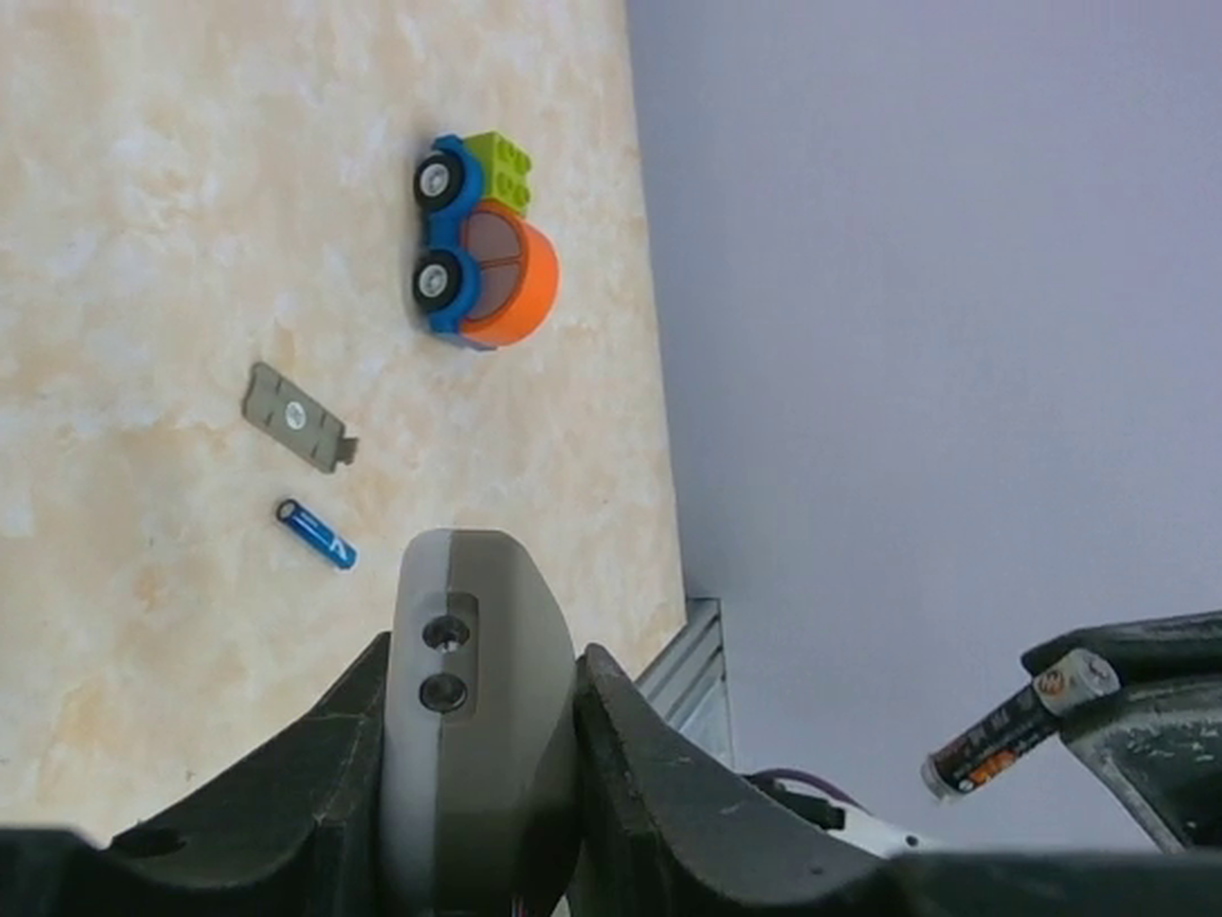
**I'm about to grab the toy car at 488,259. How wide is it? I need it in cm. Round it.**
6 cm

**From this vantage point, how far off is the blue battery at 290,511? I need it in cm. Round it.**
38 cm

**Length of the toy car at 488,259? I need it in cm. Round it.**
10 cm

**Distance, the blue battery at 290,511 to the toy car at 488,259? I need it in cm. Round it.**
16 cm

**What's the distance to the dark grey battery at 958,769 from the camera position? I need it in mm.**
184 mm

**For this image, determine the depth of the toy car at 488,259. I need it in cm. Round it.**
45 cm

